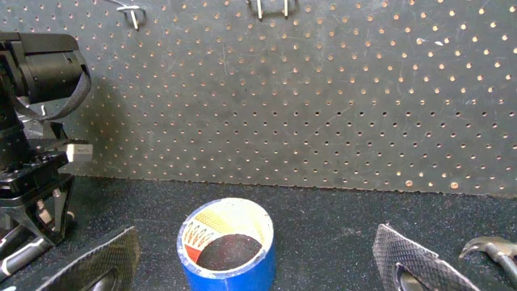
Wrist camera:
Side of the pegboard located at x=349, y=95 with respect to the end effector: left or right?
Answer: Pretty sure it's right.
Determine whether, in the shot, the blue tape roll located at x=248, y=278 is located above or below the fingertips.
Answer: In the shot, the blue tape roll located at x=248, y=278 is below the fingertips.
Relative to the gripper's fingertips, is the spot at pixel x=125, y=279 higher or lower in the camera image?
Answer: The spot at pixel x=125, y=279 is lower in the camera image.
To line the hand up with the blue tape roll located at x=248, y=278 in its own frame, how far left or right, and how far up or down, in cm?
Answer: You'd move 0.8 cm to the left and 10.8 cm down.
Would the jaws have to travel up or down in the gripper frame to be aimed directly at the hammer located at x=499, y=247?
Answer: For pointing at the hammer located at x=499, y=247, the required vertical shift in the gripper's frame is down.
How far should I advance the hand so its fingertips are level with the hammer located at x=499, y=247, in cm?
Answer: 10.1 cm ahead.
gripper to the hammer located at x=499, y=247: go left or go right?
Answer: Going by the photo, right.
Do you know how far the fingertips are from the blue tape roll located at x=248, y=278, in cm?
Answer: Around 12.2 cm, I'd say.
